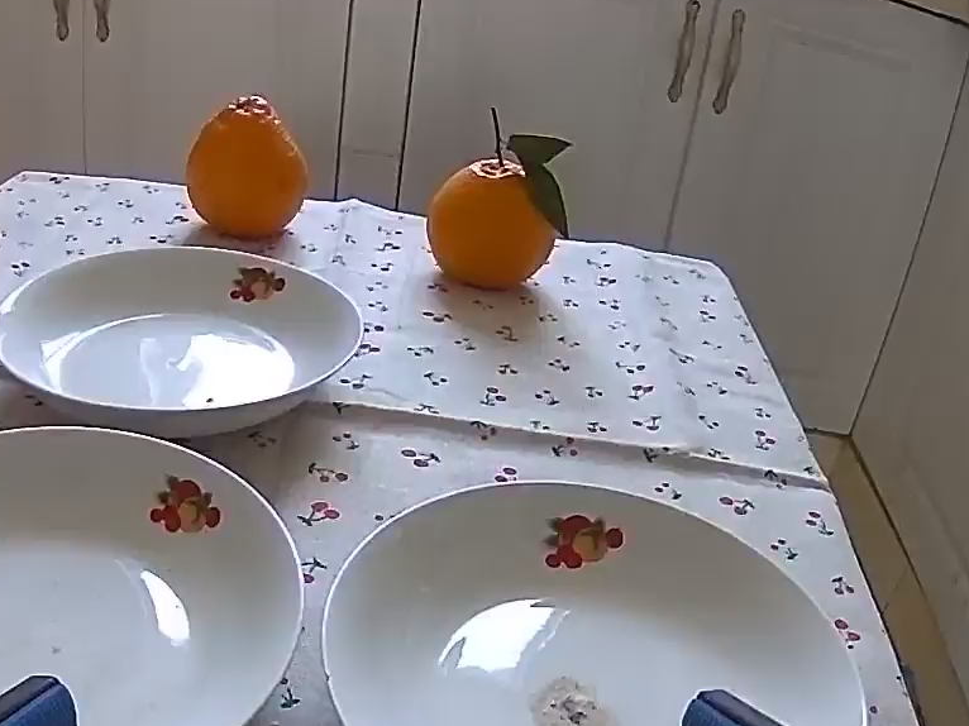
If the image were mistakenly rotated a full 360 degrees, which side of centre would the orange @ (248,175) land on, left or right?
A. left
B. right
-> A
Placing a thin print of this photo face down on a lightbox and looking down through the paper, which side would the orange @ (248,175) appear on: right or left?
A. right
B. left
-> A
